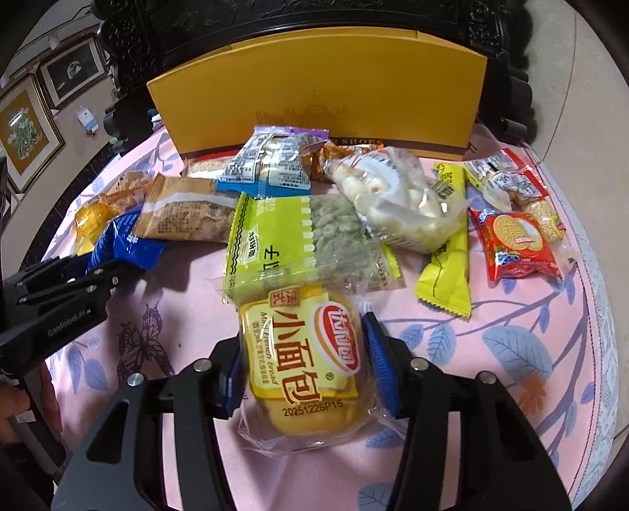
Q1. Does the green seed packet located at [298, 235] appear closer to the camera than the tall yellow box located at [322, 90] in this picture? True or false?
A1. true

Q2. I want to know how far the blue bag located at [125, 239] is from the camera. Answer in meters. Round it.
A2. approximately 0.13 meters

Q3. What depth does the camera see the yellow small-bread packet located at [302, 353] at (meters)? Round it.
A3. approximately 0.09 meters

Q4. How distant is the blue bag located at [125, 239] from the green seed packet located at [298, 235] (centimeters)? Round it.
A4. approximately 12 centimeters

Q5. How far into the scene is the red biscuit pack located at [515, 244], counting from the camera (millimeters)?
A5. approximately 120 millimeters

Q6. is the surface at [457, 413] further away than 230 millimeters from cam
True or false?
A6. false

